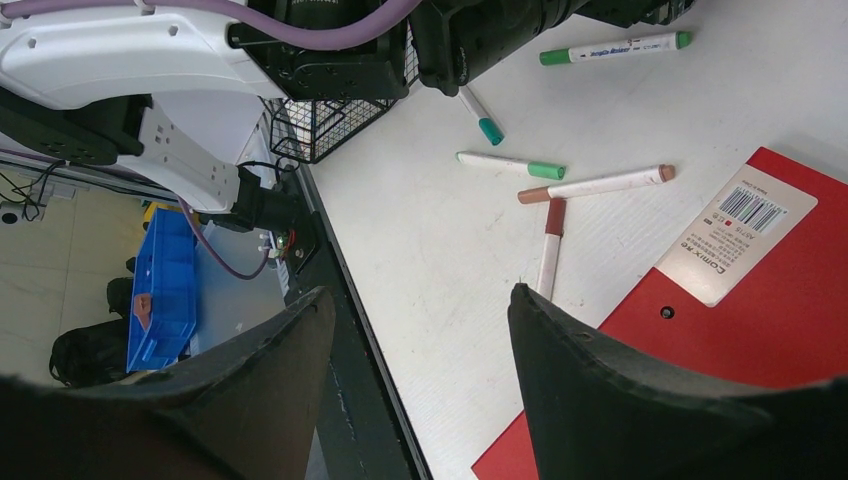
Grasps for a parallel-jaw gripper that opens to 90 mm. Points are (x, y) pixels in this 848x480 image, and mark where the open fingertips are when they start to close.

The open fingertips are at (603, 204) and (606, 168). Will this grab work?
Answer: Yes

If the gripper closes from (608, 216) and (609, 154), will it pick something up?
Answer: Yes

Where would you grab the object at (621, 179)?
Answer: [[535, 220], [580, 214]]

